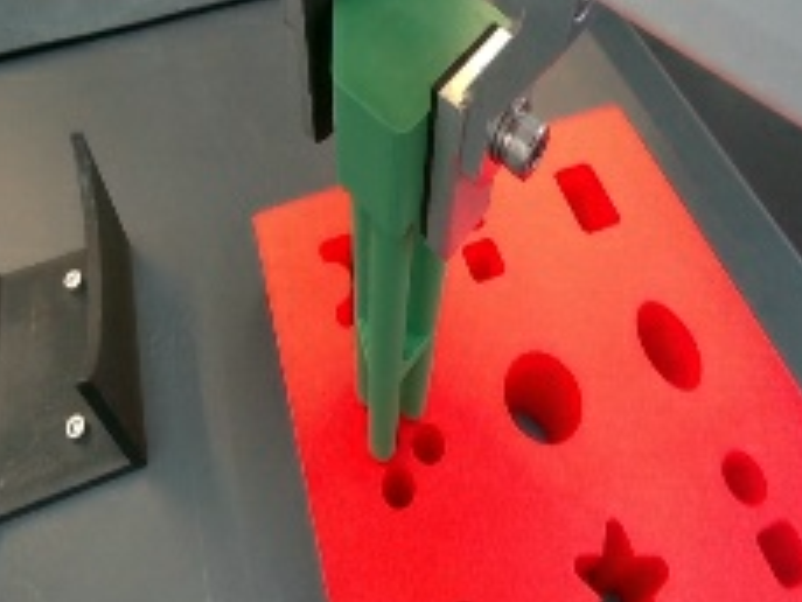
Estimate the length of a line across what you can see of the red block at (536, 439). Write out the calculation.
Real size ≈ 22.8 cm
Opposite edges: (309, 485), (797, 388)
Apparent size = √((797 − 309)² + (485 − 388)²) = 498 px
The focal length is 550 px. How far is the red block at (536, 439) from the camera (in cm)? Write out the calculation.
Distance = focal length × real size / apparent size = 550 × 22.8 / 498 = 25.2 cm
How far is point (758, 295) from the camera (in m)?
0.333
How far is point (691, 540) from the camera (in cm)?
22.3
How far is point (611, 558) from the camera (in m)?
0.237
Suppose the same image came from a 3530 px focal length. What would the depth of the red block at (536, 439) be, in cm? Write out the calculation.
Distance = focal length × real size / apparent size = 3530 × 22.8 / 498 = 161.6 cm
